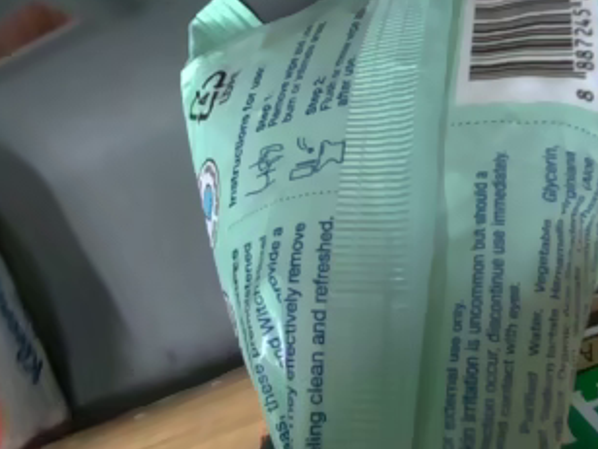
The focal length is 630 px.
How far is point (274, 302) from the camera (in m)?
0.074
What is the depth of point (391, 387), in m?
0.067
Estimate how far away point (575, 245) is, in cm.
7.3
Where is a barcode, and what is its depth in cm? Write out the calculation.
Pixel: (523, 43)
Endpoints: (475, 18), (572, 16)
Size in pixels = sqrt((572 - 475)^2 + (18 - 16)^2) = 97 px
Real size: about 1.2 cm
Depth = focal length * real size / size in pixels = 630 * 1.2 / 97 = 7.8 cm
